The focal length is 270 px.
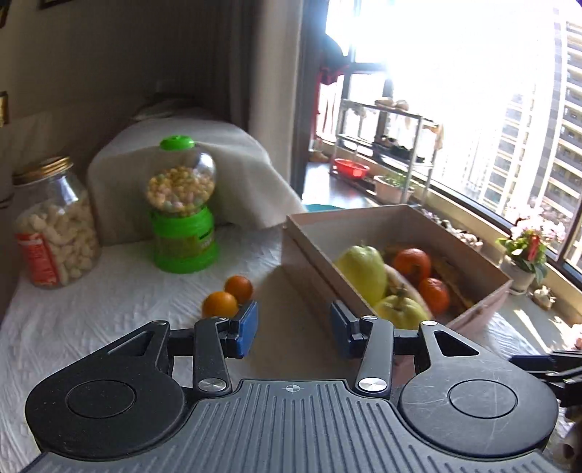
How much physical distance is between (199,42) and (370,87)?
2151mm

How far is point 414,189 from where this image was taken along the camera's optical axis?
6.927 feet

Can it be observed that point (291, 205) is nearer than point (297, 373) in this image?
No

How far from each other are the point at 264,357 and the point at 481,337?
244mm

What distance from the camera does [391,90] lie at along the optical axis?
219.9cm

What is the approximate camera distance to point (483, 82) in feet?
4.729

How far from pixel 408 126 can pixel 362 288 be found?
2080 millimetres

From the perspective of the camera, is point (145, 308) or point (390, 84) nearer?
point (145, 308)

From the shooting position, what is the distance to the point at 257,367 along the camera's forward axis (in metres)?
0.206

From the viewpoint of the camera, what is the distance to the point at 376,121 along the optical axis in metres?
2.444

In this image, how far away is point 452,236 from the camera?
310 millimetres

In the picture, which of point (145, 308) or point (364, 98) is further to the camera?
point (364, 98)

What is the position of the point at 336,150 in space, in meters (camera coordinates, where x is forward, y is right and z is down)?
(2.632, 0.458, -0.905)

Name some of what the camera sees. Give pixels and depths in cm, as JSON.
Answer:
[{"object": "white textured cloth", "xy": [109, 302], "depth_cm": 23.8}, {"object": "green candy dispenser", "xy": [182, 207], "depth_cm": 27.5}, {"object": "pink cardboard box", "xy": [400, 218], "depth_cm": 37.8}]

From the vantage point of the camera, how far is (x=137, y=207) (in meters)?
0.313

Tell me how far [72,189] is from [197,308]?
0.211 meters

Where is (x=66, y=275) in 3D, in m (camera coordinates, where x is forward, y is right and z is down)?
(0.241, -0.269, 0.042)

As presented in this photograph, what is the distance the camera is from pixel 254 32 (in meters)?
0.407
